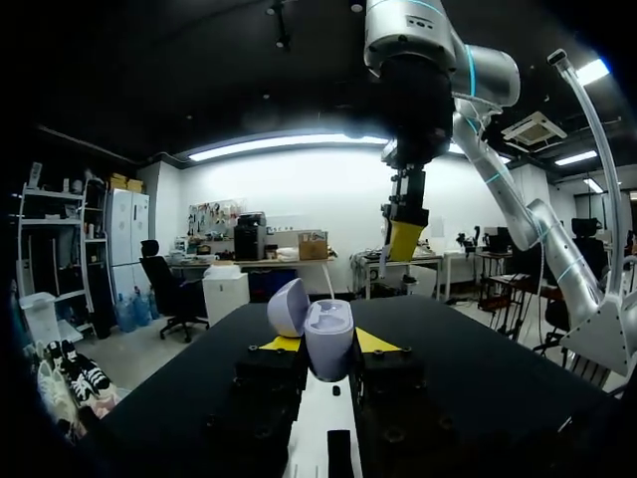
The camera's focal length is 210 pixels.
What's the spatial distance between the spot at (405, 214) and the spot at (188, 257), in meters? Tell me briefly. Answer: About 3.3 m.
I need to know: is the spot at (229, 119) over 2 m from the camera? Answer: Yes.
Checking: how far is the spot at (229, 119) from the spot at (370, 113), in meters? Tell me briefly. Answer: About 3.6 m apart.
What is the direct line distance between the spot at (177, 191) and the spot at (221, 119), in meters? Tell me briefly. Answer: About 1.6 m.
7 m — is the spot at (177, 191) closer than that to the camera? Answer: Yes.
